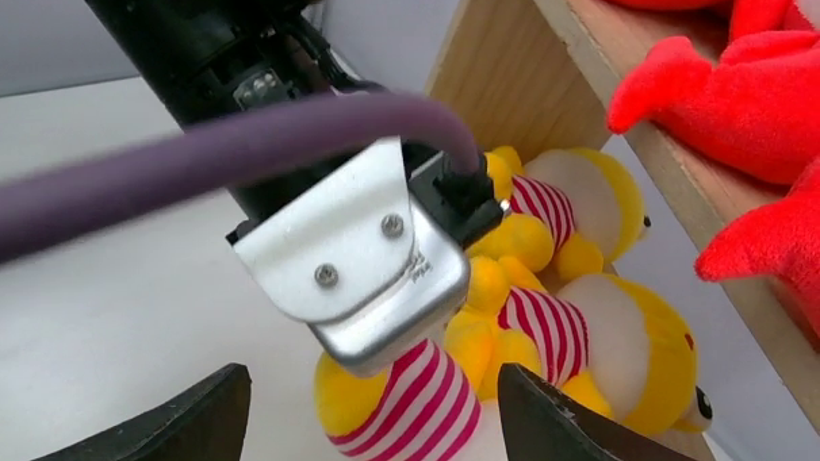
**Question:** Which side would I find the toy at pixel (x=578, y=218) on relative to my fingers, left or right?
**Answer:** Right

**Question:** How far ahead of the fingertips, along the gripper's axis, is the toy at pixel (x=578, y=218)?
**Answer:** Approx. 0.246 meters

